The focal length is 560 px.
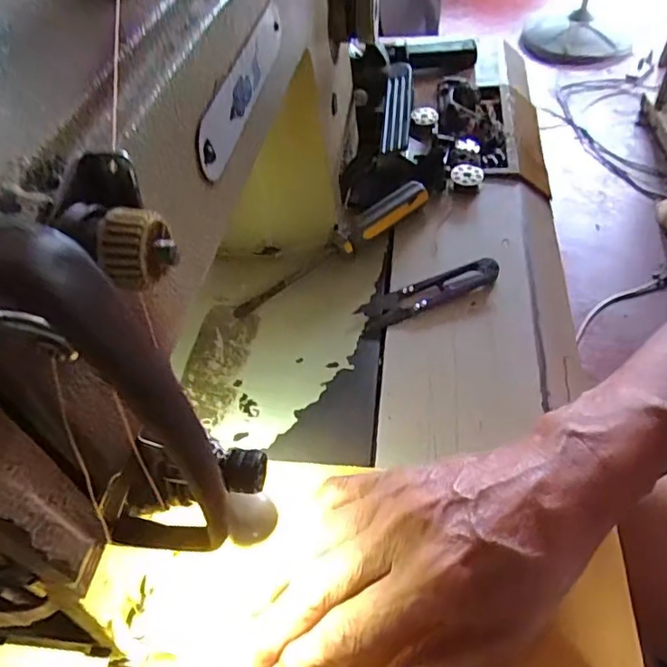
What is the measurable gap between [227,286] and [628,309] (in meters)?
1.24

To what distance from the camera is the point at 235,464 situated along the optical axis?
167 millimetres

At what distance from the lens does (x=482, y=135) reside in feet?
1.62

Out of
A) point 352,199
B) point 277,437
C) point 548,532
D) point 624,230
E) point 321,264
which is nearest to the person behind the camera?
point 548,532

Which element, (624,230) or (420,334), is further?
(624,230)

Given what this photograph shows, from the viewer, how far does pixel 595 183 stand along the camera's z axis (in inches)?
64.88

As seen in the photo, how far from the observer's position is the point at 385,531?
22.4 centimetres

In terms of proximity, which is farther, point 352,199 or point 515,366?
point 352,199

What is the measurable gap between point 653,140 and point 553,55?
1.953ft

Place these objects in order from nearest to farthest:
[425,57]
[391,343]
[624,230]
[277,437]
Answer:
[277,437] < [391,343] < [425,57] < [624,230]

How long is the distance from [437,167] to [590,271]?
1205 millimetres

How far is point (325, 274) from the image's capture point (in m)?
0.39

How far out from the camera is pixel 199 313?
37.9 cm

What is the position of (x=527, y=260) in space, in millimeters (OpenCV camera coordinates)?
(137, -52, 393)

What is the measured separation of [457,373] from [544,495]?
0.12 metres

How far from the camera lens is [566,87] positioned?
1.98 metres

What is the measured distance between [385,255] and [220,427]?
170mm

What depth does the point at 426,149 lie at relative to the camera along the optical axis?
0.47 metres

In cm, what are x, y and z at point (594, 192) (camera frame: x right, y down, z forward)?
(77.1, -41.8, 163.2)

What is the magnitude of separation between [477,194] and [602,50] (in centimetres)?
218.7

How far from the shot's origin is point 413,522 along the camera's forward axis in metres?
0.22

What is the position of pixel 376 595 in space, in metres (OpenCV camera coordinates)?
(0.016, 0.100, 0.214)
